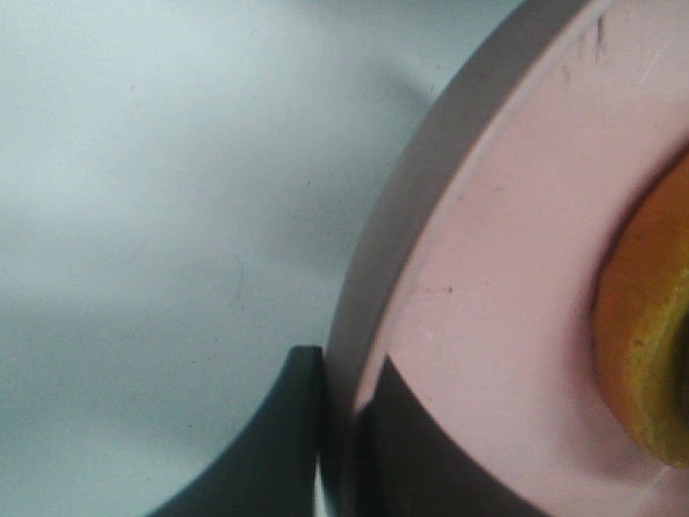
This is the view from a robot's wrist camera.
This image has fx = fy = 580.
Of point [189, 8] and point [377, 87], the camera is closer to point [189, 8].
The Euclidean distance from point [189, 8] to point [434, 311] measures sixteen centimetres.
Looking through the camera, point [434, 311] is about twelve centimetres away.
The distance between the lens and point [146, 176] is twenty-two centimetres.
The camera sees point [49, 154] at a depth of twenty centimetres.
